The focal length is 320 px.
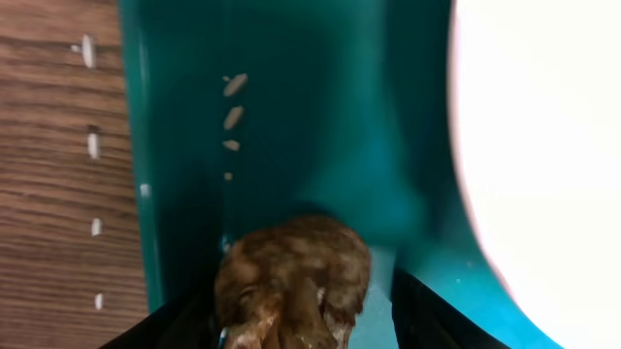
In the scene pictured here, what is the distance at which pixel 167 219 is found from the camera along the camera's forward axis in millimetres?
88

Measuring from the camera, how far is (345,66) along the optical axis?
0.243 feet

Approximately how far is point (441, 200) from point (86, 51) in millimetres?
99

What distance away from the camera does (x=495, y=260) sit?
6.7 cm

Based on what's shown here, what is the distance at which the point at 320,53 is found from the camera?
0.07 m

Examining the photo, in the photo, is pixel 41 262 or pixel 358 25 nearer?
pixel 358 25

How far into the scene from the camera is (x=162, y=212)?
0.09 m

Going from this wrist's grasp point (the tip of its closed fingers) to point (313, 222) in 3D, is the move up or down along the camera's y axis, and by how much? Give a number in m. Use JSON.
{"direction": "up", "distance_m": 0.021}

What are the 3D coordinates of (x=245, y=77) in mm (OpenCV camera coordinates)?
(-16, -24, 75)

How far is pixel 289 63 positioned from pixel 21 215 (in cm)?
9.4

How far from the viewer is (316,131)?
80 mm

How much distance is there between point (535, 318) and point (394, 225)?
38 millimetres

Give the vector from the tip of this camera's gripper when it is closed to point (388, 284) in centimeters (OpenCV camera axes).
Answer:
(2.5, 0.0, 0.3)

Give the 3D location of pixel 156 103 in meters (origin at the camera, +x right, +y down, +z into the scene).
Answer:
(-0.038, -0.018, 0.078)

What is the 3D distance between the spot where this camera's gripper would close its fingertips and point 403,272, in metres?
0.03

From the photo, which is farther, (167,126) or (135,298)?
(135,298)

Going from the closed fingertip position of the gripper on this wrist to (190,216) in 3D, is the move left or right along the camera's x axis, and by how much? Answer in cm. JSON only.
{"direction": "left", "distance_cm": 3.3}

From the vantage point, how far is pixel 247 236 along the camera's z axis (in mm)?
84

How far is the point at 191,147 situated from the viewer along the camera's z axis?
81 mm

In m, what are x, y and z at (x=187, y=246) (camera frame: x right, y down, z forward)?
(-0.036, 0.021, 0.091)

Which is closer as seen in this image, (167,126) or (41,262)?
(167,126)

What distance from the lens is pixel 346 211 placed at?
0.291 feet

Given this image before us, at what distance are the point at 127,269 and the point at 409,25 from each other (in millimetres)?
108

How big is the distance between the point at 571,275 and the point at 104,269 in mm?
132
